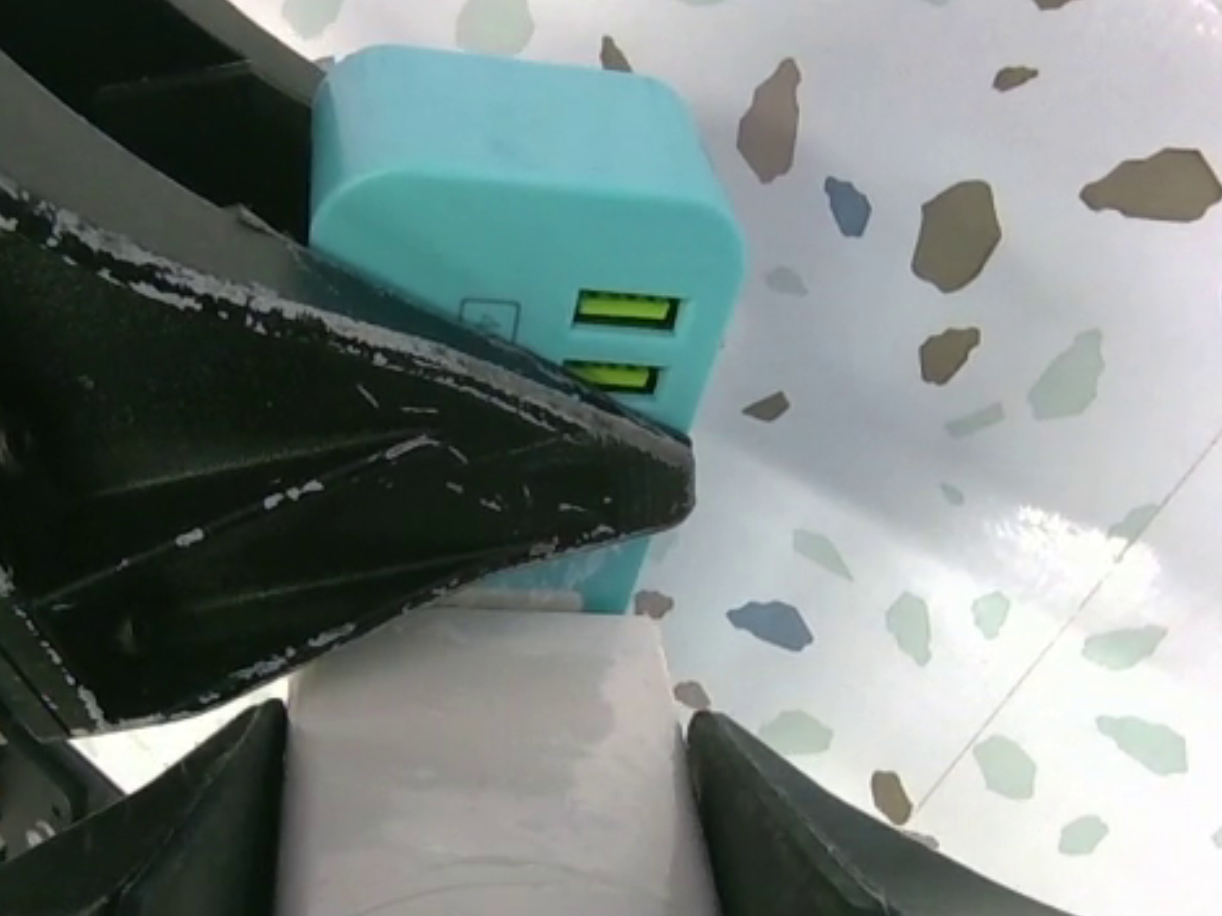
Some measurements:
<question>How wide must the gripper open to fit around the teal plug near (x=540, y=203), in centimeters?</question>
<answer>around 5.2 cm</answer>
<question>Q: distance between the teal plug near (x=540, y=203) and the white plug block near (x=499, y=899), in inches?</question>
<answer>around 3.0 in</answer>
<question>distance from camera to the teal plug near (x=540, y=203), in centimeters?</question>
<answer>around 10.5 cm</answer>
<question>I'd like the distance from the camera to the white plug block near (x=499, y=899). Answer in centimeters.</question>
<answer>around 11.6 cm</answer>
